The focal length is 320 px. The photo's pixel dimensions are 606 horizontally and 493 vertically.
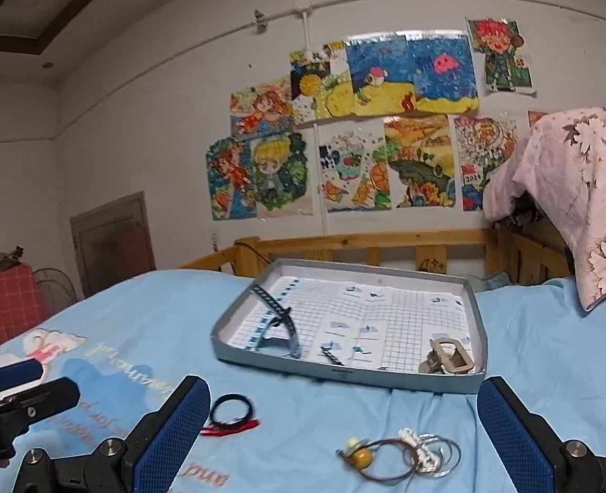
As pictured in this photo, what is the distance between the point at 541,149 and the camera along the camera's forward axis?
507 millimetres

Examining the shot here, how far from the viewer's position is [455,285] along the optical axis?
49.2 centimetres

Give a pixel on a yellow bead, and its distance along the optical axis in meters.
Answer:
(362, 458), 0.223 meters

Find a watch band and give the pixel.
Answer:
(277, 324)

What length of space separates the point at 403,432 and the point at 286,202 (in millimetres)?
1150

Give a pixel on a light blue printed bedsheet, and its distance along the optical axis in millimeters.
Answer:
(573, 352), 249 millimeters

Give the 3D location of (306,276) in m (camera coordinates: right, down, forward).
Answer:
(0.007, 0.054, 0.583)

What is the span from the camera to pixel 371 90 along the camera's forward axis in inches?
44.45

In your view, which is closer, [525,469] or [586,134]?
[525,469]

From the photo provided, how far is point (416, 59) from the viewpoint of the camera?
3.431ft

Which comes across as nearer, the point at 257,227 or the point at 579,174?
the point at 579,174

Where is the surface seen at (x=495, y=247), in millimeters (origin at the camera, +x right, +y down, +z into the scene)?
(695, -13, 1017)

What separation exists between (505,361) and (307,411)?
0.24 metres

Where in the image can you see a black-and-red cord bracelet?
[231, 416]

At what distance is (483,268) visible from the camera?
1.08 meters

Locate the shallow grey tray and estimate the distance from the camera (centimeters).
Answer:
[483, 337], 34.1 centimeters

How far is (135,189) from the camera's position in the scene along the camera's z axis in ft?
5.31

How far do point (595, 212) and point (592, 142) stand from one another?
6.20 inches

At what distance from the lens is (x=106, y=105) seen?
162.4 cm

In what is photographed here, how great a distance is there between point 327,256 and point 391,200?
0.33 metres

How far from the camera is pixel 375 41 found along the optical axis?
1084 mm

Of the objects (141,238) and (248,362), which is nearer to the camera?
(248,362)
